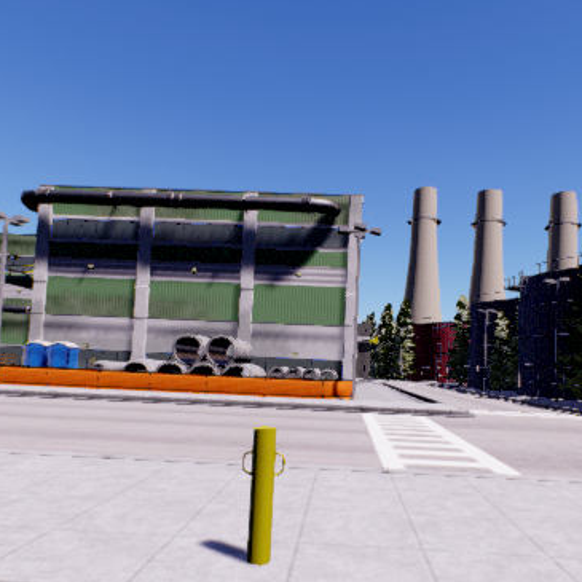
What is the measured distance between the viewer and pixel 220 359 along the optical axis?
35.3 metres

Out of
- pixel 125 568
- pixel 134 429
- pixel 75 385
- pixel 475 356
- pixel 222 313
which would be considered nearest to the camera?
pixel 125 568

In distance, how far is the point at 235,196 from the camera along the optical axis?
127 feet

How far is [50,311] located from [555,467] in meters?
38.6

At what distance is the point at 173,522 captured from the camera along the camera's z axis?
5.50m

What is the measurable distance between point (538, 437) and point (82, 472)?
47.5 ft

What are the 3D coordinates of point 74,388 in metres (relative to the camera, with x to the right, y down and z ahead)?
(-12.22, 5.66, 29.52)

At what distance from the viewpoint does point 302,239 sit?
130 feet

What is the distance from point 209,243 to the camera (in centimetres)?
4018

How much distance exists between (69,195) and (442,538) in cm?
4036

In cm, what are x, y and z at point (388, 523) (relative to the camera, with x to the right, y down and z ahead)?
(113, 270, 560)

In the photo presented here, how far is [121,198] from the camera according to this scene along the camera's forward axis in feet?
130

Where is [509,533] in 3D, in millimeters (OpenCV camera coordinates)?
(2460, 2732, 5338)

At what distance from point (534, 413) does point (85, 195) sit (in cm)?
3437

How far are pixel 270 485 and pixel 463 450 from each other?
10.1 metres

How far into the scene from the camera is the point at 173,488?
22.9 feet

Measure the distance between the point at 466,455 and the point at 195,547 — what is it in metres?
9.34

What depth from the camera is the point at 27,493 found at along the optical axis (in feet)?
21.5

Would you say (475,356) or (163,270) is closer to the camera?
(163,270)

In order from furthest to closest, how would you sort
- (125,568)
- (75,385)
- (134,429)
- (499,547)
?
(75,385), (134,429), (499,547), (125,568)

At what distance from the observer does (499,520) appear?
229 inches

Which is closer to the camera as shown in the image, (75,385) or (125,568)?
(125,568)
